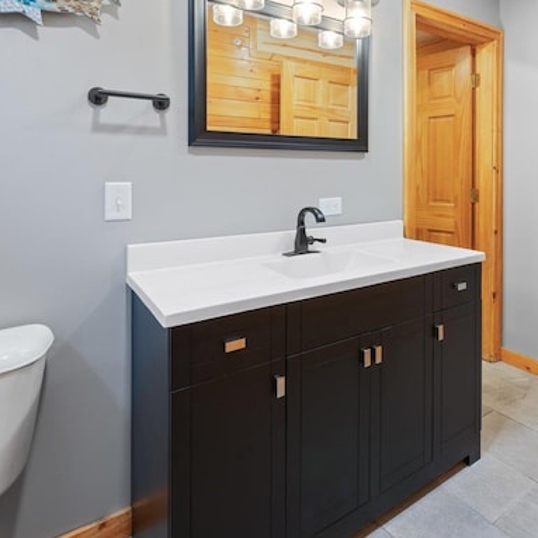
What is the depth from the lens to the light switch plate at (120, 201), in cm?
154.1
